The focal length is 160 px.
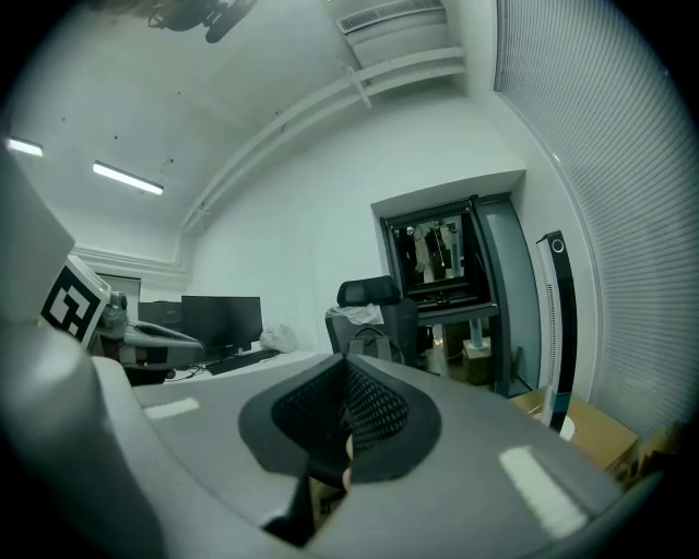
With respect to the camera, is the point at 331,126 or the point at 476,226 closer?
the point at 476,226

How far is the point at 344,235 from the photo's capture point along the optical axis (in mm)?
1181

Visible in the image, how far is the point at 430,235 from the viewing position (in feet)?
4.851

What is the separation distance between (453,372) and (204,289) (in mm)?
3896

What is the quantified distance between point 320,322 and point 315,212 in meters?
0.900

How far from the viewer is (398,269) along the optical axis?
1.240 metres

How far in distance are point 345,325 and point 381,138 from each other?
1483 mm

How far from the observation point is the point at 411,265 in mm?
1599

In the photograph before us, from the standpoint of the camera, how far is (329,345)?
3.772ft

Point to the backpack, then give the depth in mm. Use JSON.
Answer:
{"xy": [366, 343], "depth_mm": 738}

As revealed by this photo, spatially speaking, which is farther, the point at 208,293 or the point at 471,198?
the point at 208,293

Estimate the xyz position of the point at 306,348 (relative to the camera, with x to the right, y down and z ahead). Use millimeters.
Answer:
(-326, 597, 1242)

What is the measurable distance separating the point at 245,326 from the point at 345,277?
0.837 meters

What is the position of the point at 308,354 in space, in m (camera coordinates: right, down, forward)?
(-0.283, 0.588, 1.134)

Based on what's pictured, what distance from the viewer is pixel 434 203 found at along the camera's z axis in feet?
3.667

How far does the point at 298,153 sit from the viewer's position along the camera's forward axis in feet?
5.211

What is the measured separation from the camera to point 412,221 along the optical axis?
1218mm

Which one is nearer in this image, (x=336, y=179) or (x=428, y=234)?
(x=336, y=179)
